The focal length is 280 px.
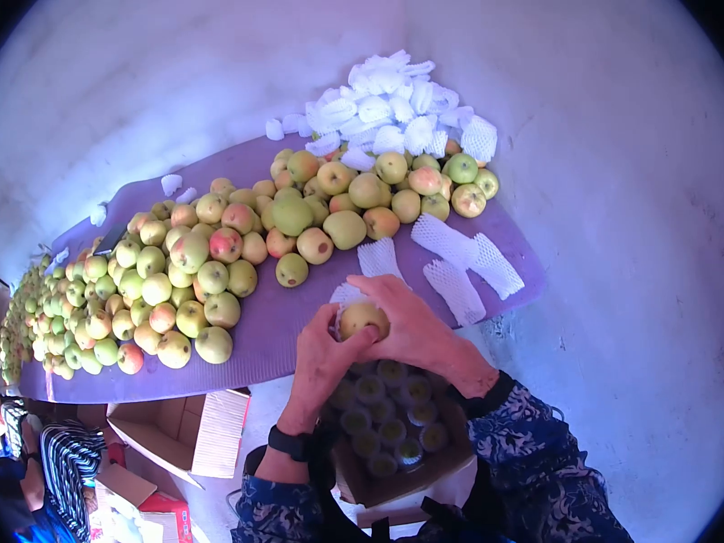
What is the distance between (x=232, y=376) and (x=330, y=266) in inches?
10.29

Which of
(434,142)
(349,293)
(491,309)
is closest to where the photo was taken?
(349,293)

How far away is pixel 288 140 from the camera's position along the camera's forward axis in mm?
778

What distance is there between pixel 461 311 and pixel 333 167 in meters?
0.349

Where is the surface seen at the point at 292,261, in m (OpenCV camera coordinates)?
(-0.117, -0.018, 0.461)

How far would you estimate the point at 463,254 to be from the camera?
46.0 cm

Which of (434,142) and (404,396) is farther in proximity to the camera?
(404,396)

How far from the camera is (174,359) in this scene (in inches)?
15.52

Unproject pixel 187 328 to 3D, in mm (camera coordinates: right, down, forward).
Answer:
(-313, 100, 420)

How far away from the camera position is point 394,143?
0.539 meters

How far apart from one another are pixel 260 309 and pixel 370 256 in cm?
21.9

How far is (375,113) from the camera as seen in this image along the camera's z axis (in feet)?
1.865

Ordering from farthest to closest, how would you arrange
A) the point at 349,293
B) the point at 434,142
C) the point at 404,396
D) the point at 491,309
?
the point at 404,396 → the point at 434,142 → the point at 491,309 → the point at 349,293

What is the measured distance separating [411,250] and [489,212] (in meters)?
0.207

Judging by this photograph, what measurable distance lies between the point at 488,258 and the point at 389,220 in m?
0.191

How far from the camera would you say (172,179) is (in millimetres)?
721

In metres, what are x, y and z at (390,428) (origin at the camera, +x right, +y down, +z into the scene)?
(0.078, 0.421, 0.663)

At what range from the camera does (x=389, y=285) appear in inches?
12.26

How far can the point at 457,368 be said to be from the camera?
0.896 ft

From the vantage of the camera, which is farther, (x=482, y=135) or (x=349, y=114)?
(x=349, y=114)

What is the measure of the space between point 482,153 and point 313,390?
521mm

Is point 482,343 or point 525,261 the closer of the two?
point 525,261

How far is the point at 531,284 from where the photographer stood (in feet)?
1.480
